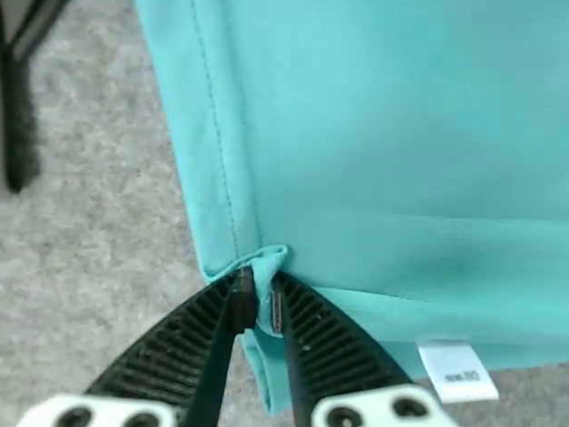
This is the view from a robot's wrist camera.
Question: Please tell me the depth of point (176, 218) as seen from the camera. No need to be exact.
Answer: roughly 120 millimeters

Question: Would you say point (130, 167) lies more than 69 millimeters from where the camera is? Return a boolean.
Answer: true

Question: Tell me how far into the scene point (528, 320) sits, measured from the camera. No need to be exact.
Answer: roughly 123 millimeters

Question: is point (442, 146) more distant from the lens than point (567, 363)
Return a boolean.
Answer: false

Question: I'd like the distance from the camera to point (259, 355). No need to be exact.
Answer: roughly 130 millimeters

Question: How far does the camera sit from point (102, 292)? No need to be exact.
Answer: roughly 130 millimeters

